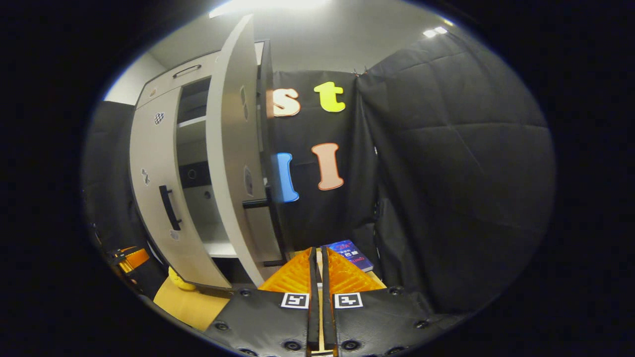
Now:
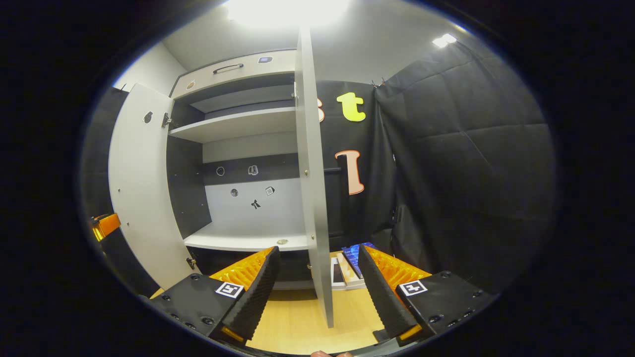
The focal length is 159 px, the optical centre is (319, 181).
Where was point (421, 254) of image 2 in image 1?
[405, 250]
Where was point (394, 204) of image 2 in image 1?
[376, 198]
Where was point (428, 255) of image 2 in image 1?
[412, 251]
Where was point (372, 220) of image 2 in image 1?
[353, 215]
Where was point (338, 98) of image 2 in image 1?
[316, 88]
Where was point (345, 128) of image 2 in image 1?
[322, 120]
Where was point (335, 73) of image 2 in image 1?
[316, 62]
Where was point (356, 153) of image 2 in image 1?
[334, 146]
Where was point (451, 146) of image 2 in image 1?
[437, 140]
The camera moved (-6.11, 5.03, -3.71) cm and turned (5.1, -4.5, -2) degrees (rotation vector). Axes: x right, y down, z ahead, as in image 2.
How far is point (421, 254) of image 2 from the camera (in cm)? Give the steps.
In image 1: (405, 250)
Lens distortion: too large to triangulate
Depth by eye ≈ 70.9 cm
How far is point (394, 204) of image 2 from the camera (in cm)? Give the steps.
In image 1: (376, 198)
Lens distortion: too large to triangulate
Depth by eye ≈ 93.7 cm
